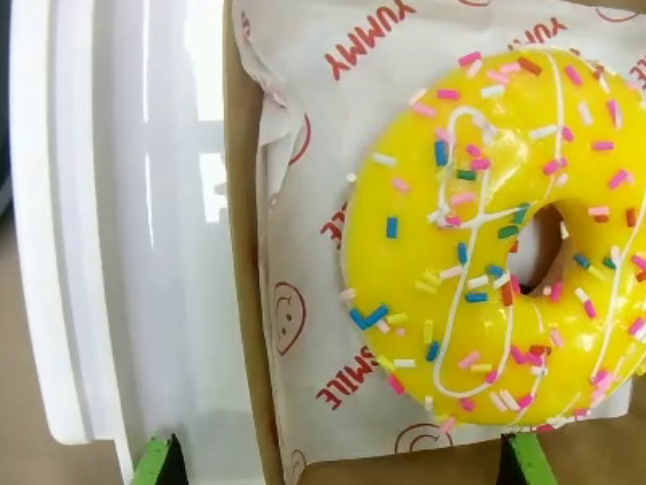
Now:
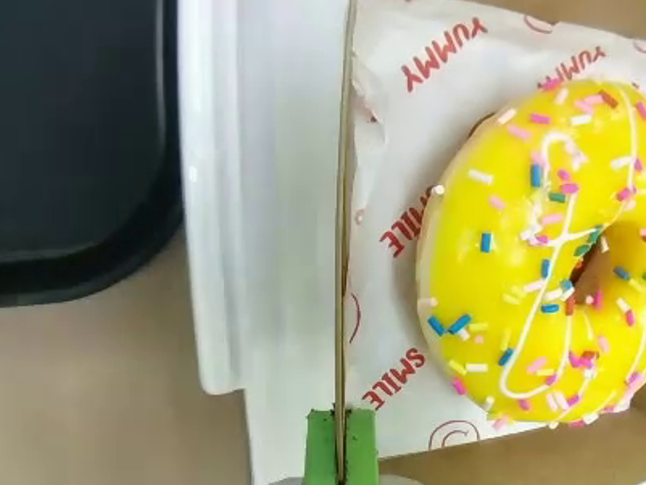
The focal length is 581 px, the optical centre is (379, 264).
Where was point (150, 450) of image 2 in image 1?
out of view
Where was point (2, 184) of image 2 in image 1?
out of view
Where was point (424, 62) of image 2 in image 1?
moved
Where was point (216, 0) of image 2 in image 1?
out of view
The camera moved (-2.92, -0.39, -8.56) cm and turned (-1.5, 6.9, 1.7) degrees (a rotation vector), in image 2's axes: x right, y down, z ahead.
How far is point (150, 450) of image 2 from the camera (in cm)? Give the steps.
Match in image 1: out of view, so can't triangulate
Depth by eye ≈ 22.3 cm
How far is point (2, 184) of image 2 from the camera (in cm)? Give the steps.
Match in image 1: out of view, so can't triangulate
Depth by eye ≈ 17.8 cm
